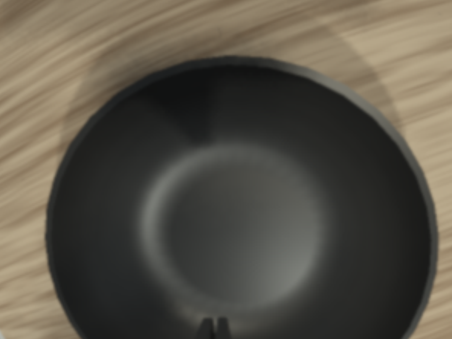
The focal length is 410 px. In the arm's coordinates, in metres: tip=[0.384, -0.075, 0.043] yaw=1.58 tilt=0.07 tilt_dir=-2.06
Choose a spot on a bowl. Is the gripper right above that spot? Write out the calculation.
Bowl: at (243, 231)
Going straight down, the gripper lands at: (238, 235)
Gap right in the image ≈ 0.002 m
Gap up in the image ≈ 0.002 m
Image right, in the arm's axes = (cos(yaw), sin(yaw)) = (cos(1.58), sin(1.58)) = (-0.009, 1.000)
Image up, in the arm's axes = (-sin(yaw), cos(yaw)) = (-1.000, -0.009)
Move = gap right × image right + gap up × image up = 0.002 × (-0.009, 1.000) + 0.002 × (-1.000, -0.009) = (-0.002, 0.002) m
Target = tip + move = (0.384, -0.075) + (-0.002, 0.002) = (0.382, -0.073) m
Distance to move = √((-0.002)² + 0.002²) = 0.003 m
Lined up (within 0.02 m)? 0.003 < 0.02, so yes
